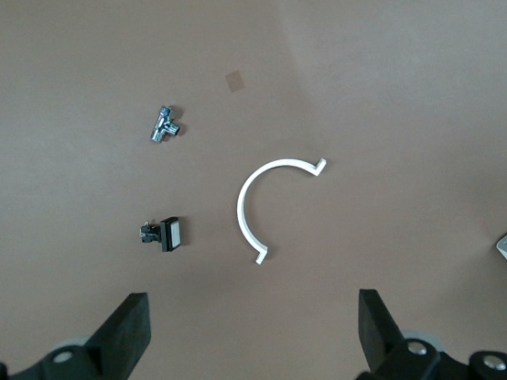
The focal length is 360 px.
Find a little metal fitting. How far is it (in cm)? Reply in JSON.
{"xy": [164, 127], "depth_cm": 56.3}
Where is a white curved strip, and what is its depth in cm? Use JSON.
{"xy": [315, 169], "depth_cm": 56.0}
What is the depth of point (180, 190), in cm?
58.5
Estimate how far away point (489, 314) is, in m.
0.588
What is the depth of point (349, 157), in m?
0.572
